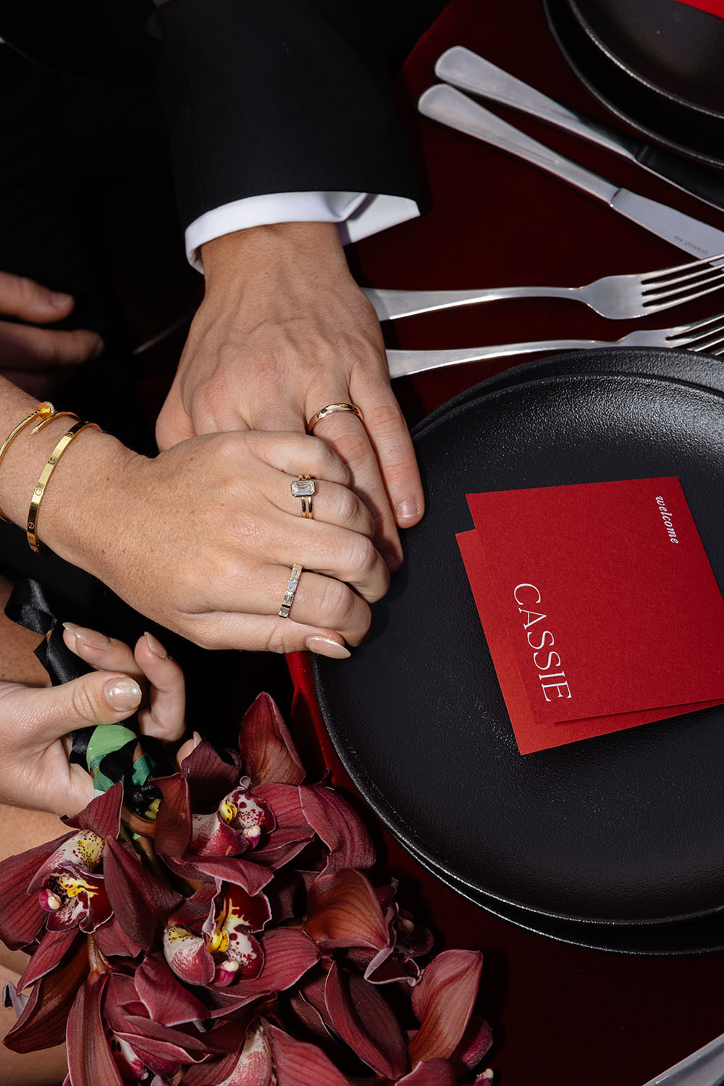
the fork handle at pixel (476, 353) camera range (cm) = 39
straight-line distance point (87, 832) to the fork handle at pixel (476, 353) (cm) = 24
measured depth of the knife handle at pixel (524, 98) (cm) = 41
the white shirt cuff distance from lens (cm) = 42
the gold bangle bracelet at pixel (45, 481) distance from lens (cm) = 39
